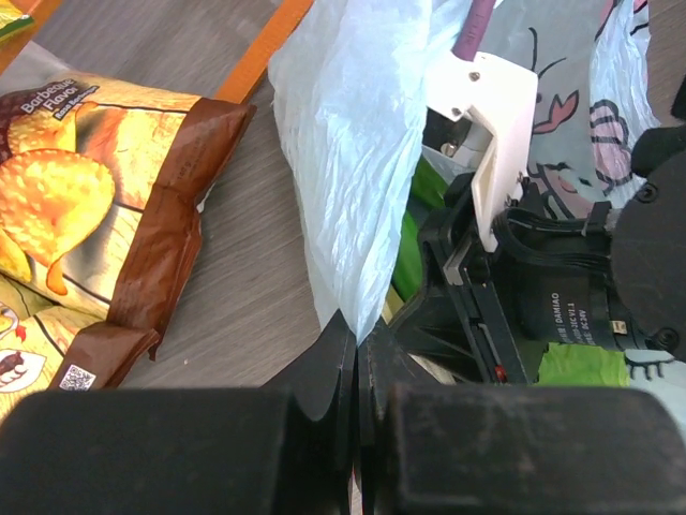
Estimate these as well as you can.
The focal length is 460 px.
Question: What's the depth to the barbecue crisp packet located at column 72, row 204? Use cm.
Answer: 27.4 centimetres

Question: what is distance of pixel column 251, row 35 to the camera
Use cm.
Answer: 38.2 centimetres

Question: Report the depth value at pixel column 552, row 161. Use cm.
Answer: 35.1 centimetres

